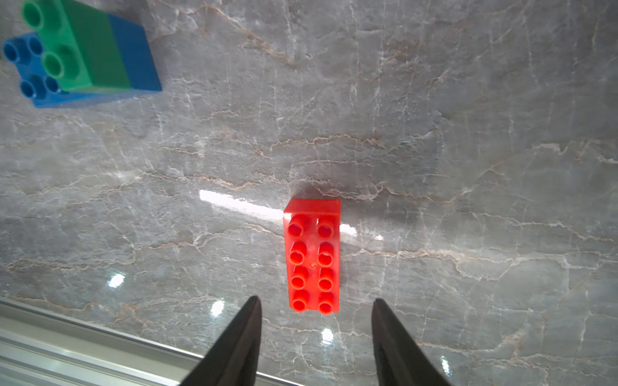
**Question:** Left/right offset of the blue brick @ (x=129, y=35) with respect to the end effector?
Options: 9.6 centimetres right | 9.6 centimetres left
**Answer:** 9.6 centimetres left

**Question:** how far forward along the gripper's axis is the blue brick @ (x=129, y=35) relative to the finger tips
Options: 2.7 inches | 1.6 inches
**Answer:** 2.7 inches

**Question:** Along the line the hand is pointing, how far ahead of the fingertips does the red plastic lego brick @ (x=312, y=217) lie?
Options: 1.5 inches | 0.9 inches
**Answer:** 1.5 inches

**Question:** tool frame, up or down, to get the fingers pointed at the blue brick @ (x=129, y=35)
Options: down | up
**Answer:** up

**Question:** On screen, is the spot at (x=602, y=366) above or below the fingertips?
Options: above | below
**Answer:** below

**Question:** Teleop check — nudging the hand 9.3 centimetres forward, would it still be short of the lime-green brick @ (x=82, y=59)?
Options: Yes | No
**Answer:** No

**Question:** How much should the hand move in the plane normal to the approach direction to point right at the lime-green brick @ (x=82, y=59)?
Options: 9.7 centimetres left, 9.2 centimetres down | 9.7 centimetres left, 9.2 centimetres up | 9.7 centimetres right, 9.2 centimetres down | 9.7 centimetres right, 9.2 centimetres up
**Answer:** 9.7 centimetres left, 9.2 centimetres up

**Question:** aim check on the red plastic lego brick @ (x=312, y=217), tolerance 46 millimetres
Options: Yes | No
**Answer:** Yes

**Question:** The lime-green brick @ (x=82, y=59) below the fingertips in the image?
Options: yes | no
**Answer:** no

